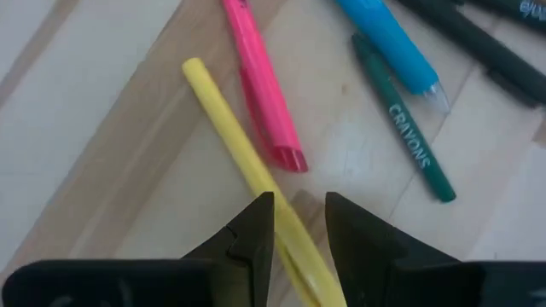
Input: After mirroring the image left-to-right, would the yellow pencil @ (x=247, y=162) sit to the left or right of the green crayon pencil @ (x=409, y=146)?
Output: right
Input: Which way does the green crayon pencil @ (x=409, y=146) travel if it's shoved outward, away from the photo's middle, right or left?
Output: right
